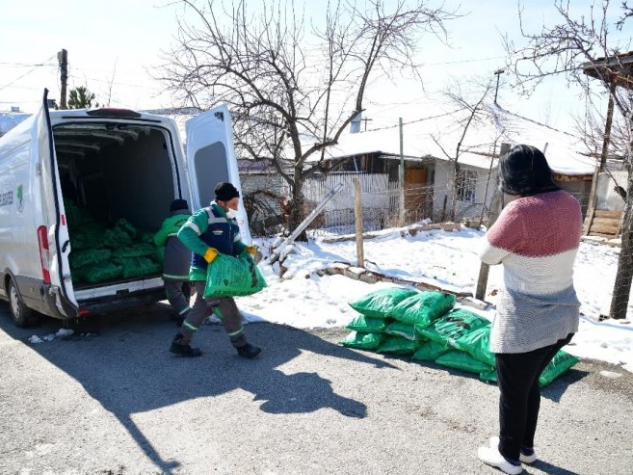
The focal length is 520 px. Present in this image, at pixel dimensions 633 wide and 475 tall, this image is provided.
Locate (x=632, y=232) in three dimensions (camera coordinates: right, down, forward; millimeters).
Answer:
(3612, -55, 6010)

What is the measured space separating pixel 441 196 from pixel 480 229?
27.5ft

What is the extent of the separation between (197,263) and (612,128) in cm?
752

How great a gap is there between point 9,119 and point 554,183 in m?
41.1

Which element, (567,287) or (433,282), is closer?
(567,287)

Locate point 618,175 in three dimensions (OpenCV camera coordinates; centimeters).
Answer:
(885, -181, 1542)

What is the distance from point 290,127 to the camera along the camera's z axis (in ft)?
35.5

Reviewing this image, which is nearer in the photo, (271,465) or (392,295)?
(271,465)

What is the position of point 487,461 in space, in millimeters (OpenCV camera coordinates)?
(1014, 1336, 3112)

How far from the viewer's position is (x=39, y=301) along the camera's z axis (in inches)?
216

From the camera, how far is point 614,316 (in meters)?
6.32

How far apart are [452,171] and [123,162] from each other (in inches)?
616

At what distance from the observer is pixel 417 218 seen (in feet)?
55.0

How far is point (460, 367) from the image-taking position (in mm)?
4511

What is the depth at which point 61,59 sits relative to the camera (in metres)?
16.4

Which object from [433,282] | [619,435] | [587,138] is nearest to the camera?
[619,435]

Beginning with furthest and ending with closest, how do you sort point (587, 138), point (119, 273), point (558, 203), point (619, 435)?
point (587, 138) → point (119, 273) → point (619, 435) → point (558, 203)

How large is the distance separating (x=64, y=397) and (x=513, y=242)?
3.68 metres

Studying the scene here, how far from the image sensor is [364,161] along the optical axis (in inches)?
1000

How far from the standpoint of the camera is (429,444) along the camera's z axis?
338 cm

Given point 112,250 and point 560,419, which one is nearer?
point 560,419

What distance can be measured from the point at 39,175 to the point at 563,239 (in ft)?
15.7

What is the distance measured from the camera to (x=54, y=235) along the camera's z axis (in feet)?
16.3
